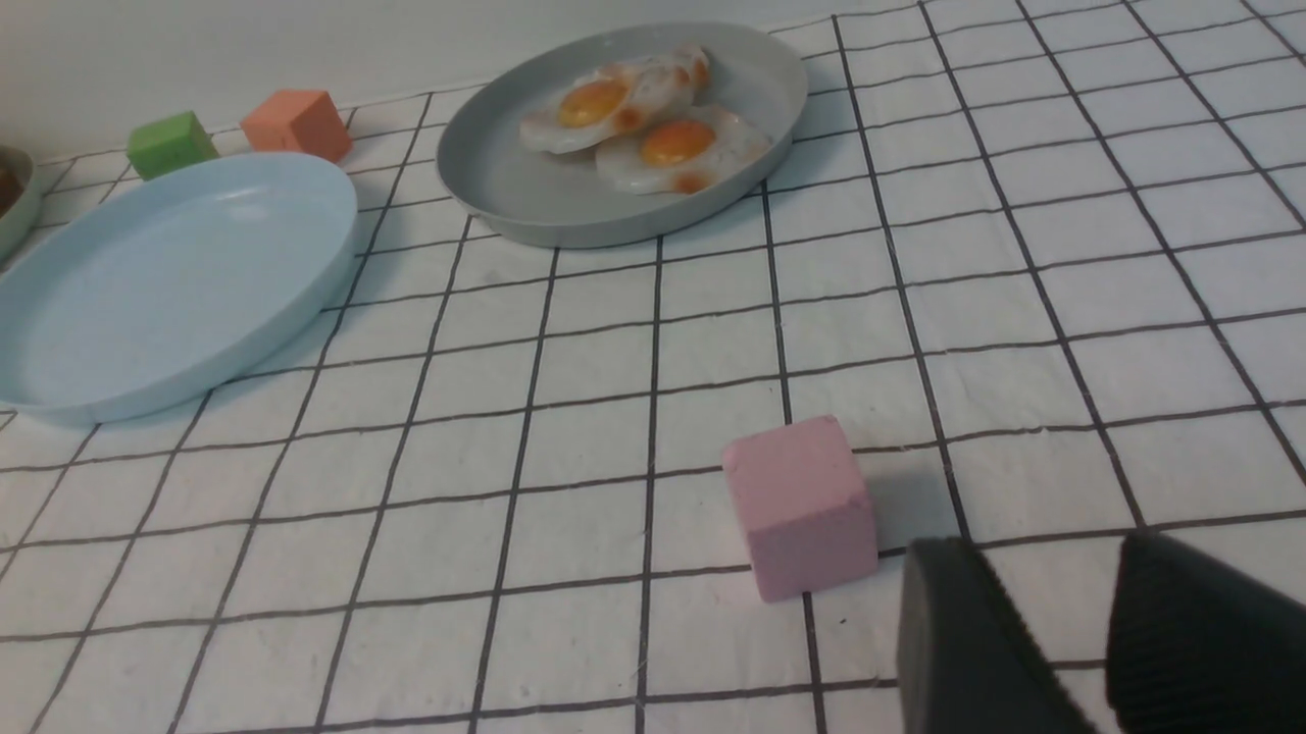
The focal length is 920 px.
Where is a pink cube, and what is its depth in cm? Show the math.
Position in the image: (800, 495)
Edges: (780, 428), (827, 587)
Span in the image = √((827 - 780)² + (587 - 428)²) = 166 px
Actual span ≈ 4.7 cm
Distance = focal length × actual span / span in the image = 920 × 4.7 / 166 = 26.0 cm
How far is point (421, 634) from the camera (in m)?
0.285
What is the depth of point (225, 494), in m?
0.345
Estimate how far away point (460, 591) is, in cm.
29.4
